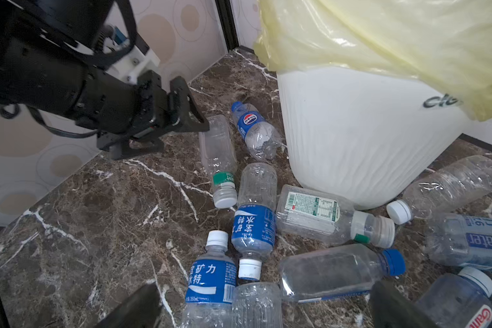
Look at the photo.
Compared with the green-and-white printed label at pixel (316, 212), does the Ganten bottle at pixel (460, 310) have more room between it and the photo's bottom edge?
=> No
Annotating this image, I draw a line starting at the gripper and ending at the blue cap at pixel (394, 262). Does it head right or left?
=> Right
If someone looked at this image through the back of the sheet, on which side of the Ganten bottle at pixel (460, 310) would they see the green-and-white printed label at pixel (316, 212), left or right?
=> Right
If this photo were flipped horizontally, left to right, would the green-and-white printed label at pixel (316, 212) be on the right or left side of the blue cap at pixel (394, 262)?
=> Right
